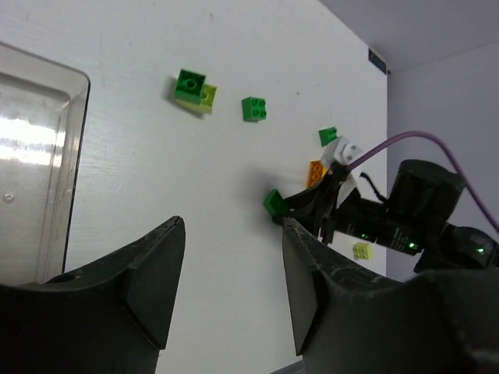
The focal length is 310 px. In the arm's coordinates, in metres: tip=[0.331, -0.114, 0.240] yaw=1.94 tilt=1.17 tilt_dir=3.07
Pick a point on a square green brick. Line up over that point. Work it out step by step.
Square green brick: at (274, 202)
Going straight down, the gripper lands at: (84, 222)
Error right in the image ≈ 0.277 m
Error up in the image ≈ 0.030 m
Image right, in the arm's axes = (cos(yaw), sin(yaw)) = (cos(1.94), sin(1.94)) = (-0.361, 0.933)
Image up, in the arm's axes = (-sin(yaw), cos(yaw)) = (-0.933, -0.361)
Move = error right · image right + error up · image up = 0.277 · (-0.361, 0.933) + 0.030 · (-0.933, -0.361) = (-0.128, 0.248) m
New position = tip + move = (0.331, -0.114) + (-0.128, 0.248) = (0.203, 0.134) m
Distance to move = √((-0.128)² + 0.248²) = 0.279 m
Lined up already (within 0.02 m)? 0.279 ≥ 0.02, so no
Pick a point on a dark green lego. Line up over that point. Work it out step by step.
Dark green lego: at (253, 105)
Going straight down, the gripper lands at: (84, 222)
Error right in the image ≈ 0.217 m
Error up in the image ≈ 0.173 m
Image right, in the arm's axes = (cos(yaw), sin(yaw)) = (cos(1.94), sin(1.94)) = (-0.361, 0.933)
Image up, in the arm's axes = (-sin(yaw), cos(yaw)) = (-0.933, -0.361)
Move = error right · image right + error up · image up = 0.217 · (-0.361, 0.933) + 0.173 · (-0.933, -0.361) = (-0.240, 0.140) m
New position = tip + move = (0.331, -0.114) + (-0.240, 0.140) = (0.091, 0.026) m
Distance to move = √((-0.240)² + 0.140²) = 0.278 m
Lined up already (within 0.02 m)? 0.278 ≥ 0.02, so no
